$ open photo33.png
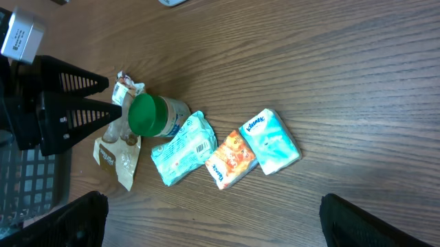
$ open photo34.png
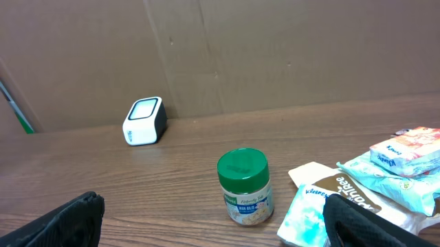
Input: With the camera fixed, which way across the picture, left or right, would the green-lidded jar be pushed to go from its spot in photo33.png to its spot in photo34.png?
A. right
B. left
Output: A
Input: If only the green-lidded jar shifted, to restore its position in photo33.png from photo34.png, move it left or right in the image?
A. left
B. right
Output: A
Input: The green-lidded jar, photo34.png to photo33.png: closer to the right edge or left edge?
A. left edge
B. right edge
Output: A
